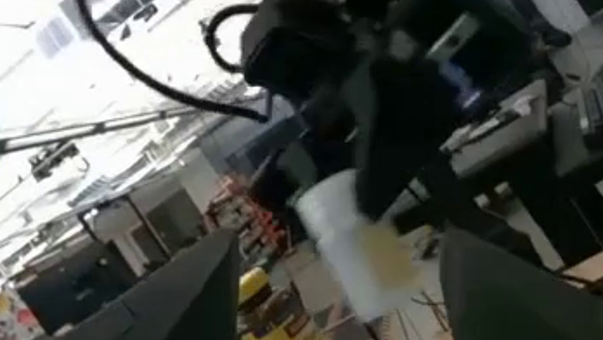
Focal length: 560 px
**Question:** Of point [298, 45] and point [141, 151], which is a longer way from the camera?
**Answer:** Point [141, 151].

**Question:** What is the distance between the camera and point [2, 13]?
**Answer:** 3.45 m.

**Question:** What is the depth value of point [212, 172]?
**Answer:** 4.90 m.

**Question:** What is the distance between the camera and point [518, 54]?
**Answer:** 0.26 m.

